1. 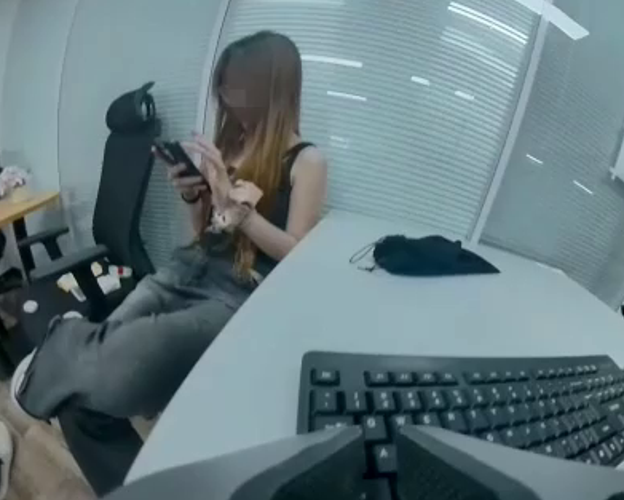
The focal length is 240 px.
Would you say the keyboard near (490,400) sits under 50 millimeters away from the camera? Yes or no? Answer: No.
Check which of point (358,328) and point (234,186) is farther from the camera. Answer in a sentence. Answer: Point (234,186) is more distant.
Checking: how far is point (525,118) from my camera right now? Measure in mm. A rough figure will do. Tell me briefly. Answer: Approximately 620 millimeters.
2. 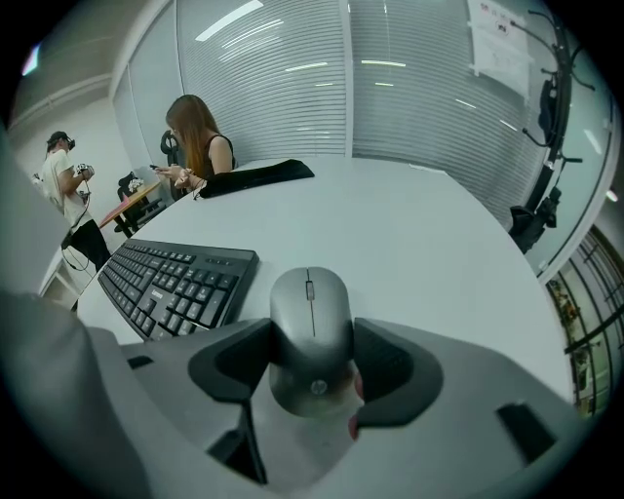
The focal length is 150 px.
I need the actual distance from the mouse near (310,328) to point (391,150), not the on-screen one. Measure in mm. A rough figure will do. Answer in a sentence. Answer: My estimate is 758 millimeters.
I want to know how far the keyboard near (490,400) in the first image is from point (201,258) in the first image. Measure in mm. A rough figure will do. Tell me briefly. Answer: Best guess: 622 millimeters.
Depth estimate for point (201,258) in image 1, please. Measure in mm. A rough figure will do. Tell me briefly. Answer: Around 593 millimeters.
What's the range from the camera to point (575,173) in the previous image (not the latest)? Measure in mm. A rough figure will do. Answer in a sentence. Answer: That's 601 millimeters.
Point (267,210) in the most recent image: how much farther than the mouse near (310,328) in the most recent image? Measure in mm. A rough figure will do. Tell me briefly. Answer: By about 192 millimeters.
